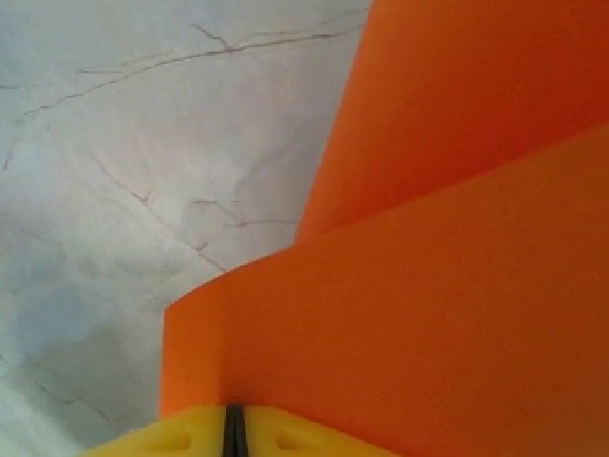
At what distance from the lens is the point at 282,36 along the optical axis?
0.090m

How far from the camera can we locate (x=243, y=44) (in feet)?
0.310

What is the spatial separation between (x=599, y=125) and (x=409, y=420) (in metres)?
0.039

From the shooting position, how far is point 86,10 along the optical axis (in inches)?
4.35

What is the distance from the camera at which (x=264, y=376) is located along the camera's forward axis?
8.7cm

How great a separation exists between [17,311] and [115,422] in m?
0.042

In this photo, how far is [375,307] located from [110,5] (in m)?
0.068

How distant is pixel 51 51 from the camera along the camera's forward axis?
12.1cm

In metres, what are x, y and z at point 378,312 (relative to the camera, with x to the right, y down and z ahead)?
(0.008, 0.009, 0.077)

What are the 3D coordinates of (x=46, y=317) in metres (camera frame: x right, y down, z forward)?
(-0.068, 0.024, 0.169)

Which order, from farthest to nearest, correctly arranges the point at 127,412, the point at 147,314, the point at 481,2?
the point at 127,412, the point at 147,314, the point at 481,2

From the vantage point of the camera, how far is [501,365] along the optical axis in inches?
2.91

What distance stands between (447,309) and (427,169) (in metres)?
0.018

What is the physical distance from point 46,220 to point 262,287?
0.281 feet

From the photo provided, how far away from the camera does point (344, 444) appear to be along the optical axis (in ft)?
0.257

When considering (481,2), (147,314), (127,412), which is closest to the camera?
(481,2)

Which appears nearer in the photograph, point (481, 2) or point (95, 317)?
point (481, 2)

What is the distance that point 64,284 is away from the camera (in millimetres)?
156

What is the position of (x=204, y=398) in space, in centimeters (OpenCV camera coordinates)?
(-1.4, 2.4, 9.4)

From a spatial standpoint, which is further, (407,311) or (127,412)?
(127,412)

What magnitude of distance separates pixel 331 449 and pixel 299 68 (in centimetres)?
4.9

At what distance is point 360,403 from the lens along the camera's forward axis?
0.082 m
